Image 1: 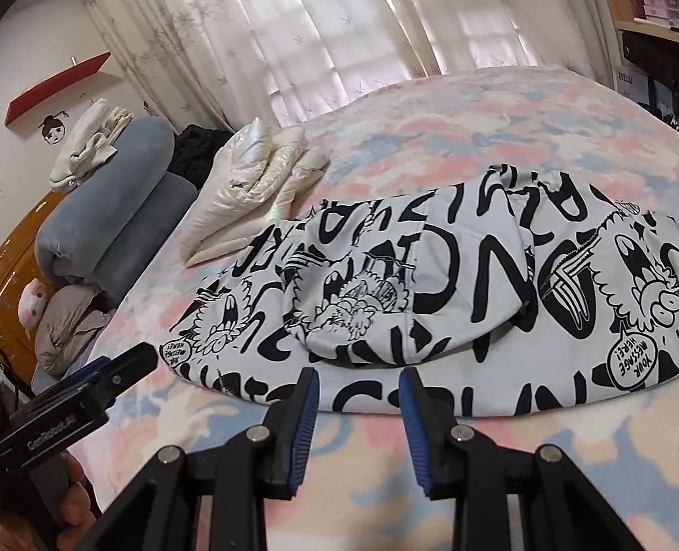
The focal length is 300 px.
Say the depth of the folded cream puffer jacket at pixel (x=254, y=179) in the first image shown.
21.2 in
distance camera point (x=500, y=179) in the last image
12.6 in
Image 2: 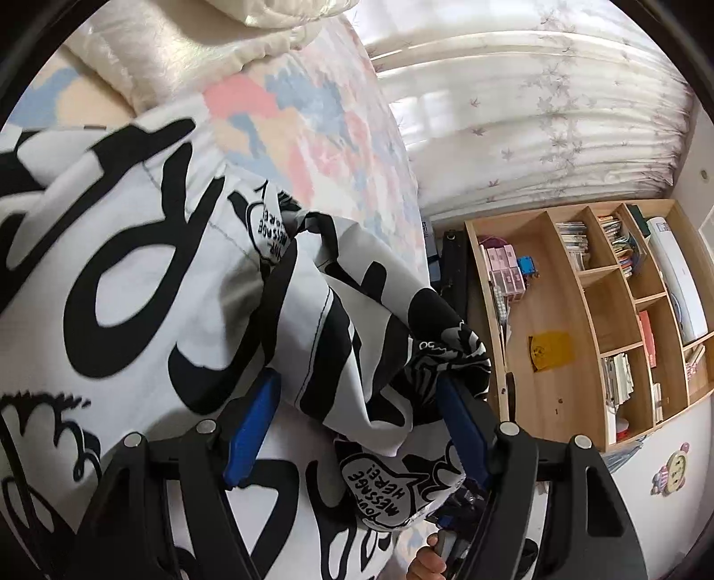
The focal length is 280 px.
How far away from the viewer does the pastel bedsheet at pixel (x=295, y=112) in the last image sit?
8.3 in
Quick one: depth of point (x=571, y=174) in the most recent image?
38.3 in
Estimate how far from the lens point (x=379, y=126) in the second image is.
22.9 in
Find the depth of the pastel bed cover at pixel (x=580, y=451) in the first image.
4.8 in
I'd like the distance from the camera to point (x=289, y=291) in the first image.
13.2 in
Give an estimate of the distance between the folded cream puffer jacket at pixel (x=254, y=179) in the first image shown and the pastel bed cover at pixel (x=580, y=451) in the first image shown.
23.6 in
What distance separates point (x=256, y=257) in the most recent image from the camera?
5.6 in
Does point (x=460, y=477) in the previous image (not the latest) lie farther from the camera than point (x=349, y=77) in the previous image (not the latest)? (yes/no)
no
